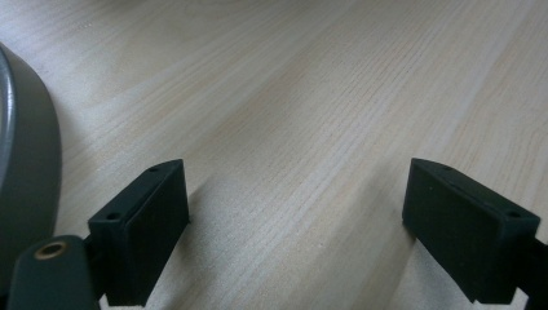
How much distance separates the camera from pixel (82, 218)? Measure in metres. approx. 0.103 metres
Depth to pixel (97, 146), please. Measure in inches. approx. 4.6 inches
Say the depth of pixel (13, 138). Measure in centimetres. approx. 9.4 centimetres
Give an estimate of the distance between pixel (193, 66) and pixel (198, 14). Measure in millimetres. approx. 41 millimetres
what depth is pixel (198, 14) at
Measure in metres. approx. 0.160 metres
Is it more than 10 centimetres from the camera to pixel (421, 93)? yep
